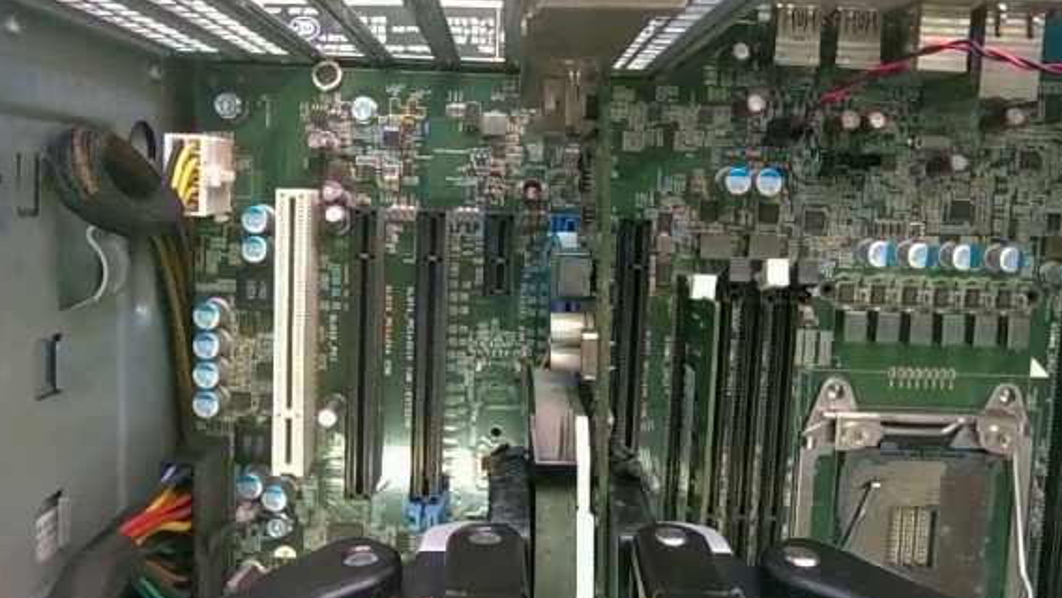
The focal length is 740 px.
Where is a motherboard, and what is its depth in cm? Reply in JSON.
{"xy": [793, 300], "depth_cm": 22.0}
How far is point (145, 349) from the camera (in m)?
0.214
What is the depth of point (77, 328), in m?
0.182
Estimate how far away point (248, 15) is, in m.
0.167
